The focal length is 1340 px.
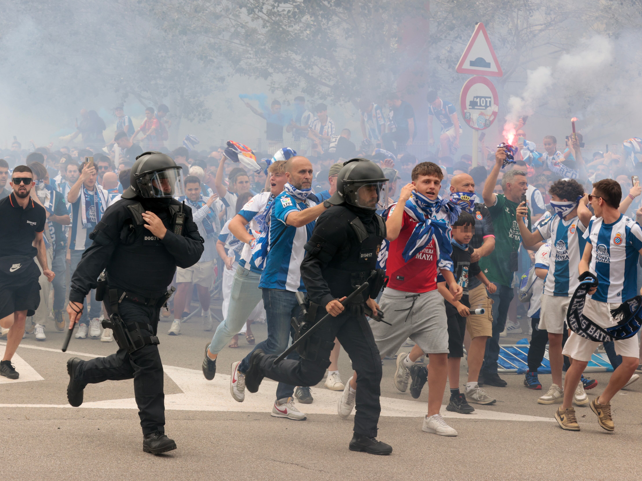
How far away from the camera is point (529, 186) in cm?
1651

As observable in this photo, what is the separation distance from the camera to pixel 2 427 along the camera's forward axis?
8.48 metres

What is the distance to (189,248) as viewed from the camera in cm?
825

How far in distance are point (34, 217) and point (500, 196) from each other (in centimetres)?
465

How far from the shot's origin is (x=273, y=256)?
413 inches

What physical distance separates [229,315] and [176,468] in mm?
4596

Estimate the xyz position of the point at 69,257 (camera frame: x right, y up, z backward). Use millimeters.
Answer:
(-3457, -231, -18360)

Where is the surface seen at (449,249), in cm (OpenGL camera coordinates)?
(99, -7, -1029)

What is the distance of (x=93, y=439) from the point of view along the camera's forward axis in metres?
8.17

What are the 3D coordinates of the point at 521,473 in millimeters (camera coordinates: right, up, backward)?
(1168, -1362, -7790)

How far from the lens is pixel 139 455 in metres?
7.68

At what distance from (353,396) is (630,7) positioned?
105ft

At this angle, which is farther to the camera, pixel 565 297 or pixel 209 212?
pixel 209 212

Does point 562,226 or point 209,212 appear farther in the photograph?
point 209,212

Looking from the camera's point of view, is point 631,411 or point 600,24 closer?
point 631,411

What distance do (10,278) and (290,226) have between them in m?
3.35

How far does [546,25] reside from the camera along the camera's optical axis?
43.3 m

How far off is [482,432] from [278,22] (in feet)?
94.3

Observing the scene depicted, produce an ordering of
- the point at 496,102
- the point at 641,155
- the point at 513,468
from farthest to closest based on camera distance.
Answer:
the point at 641,155 → the point at 496,102 → the point at 513,468

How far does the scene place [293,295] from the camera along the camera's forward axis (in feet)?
34.2

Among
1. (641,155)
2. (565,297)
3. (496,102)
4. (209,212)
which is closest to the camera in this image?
(565,297)

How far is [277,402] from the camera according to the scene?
10.3 m

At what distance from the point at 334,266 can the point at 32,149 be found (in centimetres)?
4866
